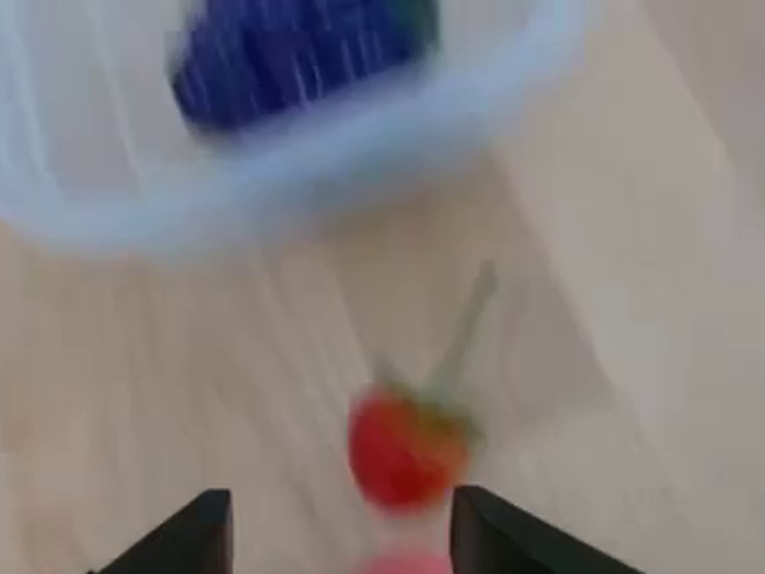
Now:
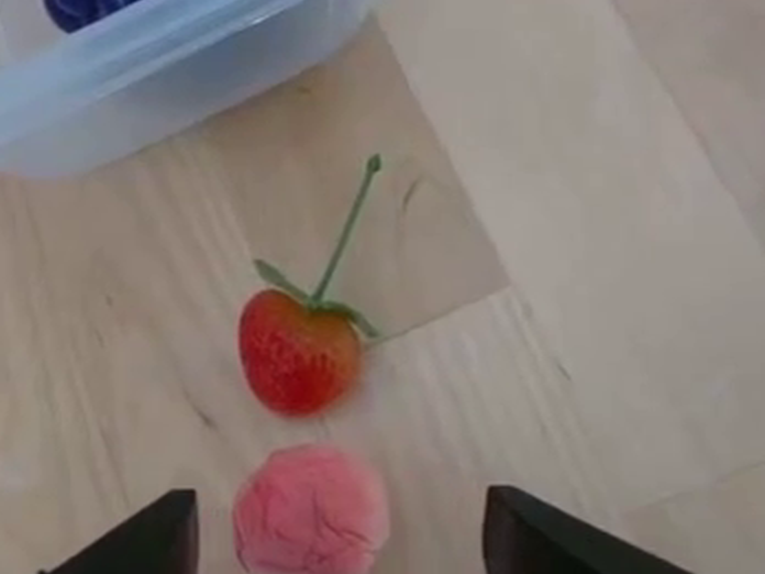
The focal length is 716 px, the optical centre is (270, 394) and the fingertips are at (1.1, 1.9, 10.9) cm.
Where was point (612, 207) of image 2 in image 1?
[723, 337]
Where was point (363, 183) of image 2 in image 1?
[477, 290]
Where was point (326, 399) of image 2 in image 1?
[431, 501]
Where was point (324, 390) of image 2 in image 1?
[430, 492]
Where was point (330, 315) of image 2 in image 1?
[441, 419]
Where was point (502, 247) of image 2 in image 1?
[610, 367]
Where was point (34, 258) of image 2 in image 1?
[149, 344]
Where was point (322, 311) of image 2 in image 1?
[433, 415]
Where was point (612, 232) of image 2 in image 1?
[723, 360]
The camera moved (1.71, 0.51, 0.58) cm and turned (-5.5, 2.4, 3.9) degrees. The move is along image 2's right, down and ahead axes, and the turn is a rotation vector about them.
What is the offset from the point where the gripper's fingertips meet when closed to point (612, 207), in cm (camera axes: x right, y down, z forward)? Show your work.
In image 1: (723, 337)
Lens distortion: small
Without the rotation = (723, 337) rotated by (5.5, -2.4, -3.9) degrees = (681, 240)
Parallax in x = 681 - 612 = 69 px
Pixels from centre = 681 - 270 = 411 px
Depth = (focal length × move right - pixels from centre × move ahead) / parallax = (716 × 1.71 - 411 × 0.58) / 69 = (1224.36 - 238.38) / 69 = 985.98 / 69 = 14.3 cm
Right of the camera = (x - centre x) × depth / focal length = (612 - 270) × 14.3 / 716 = 6.8 cm
Down from the camera = (y - centre y) × depth / focal length = (207 - 394) × 14.3 / 716 = -3.7 cm
From the fingertips = (right, down, depth) - fingertips = (6.8, -3.7, 14.3) - (1.1, 1.9, 10.9) = (5.7, -5.6, 3.4) cm
Between the fingers? no
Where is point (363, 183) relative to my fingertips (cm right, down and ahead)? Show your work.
In image 1: (477, 290)
Lens distortion: small
Without the rotation = (477, 290) rotated by (5.5, -2.4, -3.9) degrees = (439, 207)
Parallax in x = 439 - 363 = 76 px
Pixels from centre = 439 - 270 = 169 px
Depth = (focal length × move right - pixels from centre × move ahead) / parallax = (716 × 1.71 - 169 × 0.58) / 76 = (1224.36 - 98.02) / 76 = 1126.34 / 76 = 14.8 cm
Right of the camera = (x - centre x) × depth / focal length = (363 - 270) × 14.8 / 716 = 1.9 cm
Down from the camera = (y - centre y) × depth / focal length = (183 - 394) × 14.8 / 716 = -4.4 cm
From the fingertips = (right, down, depth) - fingertips = (1.9, -4.4, 14.8) - (1.1, 1.9, 10.9) = (0.8, -6.3, 3.9) cm
Between the fingers? no
